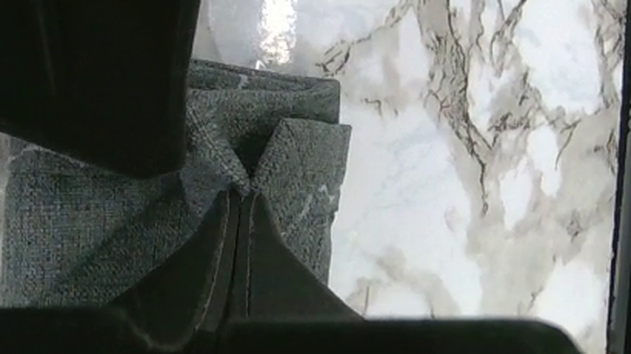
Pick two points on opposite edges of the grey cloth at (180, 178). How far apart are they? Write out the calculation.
Real size ≈ 9.6 cm
Edges: (6, 197), (345, 162)
Apparent size = √((345 − 6)² + (197 − 162)²) = 341 px
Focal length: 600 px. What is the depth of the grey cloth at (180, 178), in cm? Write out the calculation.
Distance from the camera = focal length × real size / apparent size = 600 × 9.6 / 341 = 16.9 cm
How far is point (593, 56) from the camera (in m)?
0.23
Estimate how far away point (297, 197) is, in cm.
15.7
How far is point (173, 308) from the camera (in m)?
0.08
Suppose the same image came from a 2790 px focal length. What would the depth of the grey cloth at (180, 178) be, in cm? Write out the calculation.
Distance from the camera = focal length × real size / apparent size = 2790 × 9.6 / 341 = 78.5 cm
